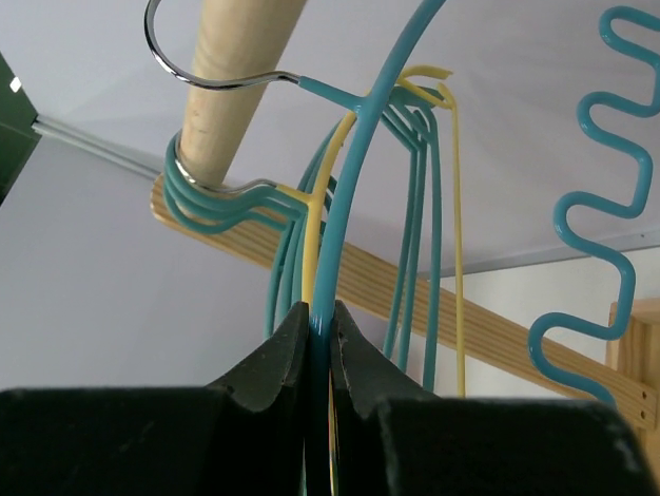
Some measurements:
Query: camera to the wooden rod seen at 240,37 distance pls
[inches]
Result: About 4.8 in.
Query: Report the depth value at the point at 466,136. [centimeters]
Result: About 49.9 cm.
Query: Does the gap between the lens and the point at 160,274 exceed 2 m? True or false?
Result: False.
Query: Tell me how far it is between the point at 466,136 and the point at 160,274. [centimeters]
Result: About 72.2 cm.
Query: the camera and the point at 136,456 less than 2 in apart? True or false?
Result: True.
